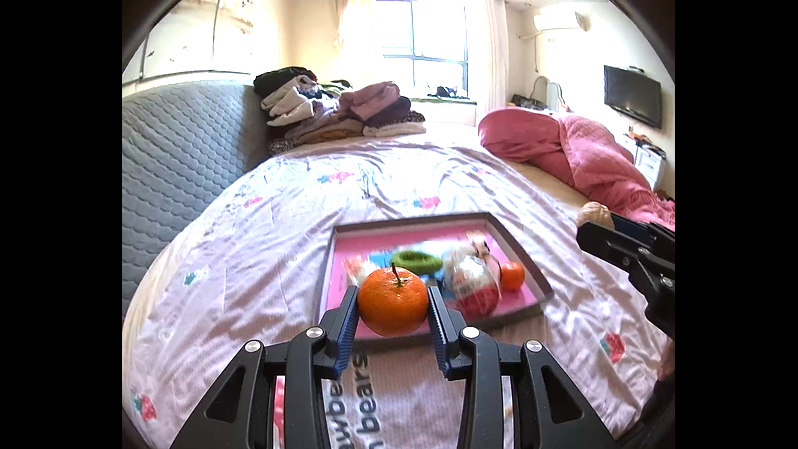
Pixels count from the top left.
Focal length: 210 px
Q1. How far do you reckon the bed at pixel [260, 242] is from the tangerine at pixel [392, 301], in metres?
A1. 0.394 m

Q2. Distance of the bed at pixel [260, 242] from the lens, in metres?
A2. 0.377 m

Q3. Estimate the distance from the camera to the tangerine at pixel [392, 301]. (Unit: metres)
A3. 0.097 m

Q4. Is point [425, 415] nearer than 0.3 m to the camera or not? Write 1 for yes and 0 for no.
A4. 1

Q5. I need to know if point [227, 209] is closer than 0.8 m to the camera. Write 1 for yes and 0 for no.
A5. 1

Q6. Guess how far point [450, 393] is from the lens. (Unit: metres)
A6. 0.167 m

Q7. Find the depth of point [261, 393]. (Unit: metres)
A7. 0.046 m

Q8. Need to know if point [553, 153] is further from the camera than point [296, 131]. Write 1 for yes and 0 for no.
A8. 0

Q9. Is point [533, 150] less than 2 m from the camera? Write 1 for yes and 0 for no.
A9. 1

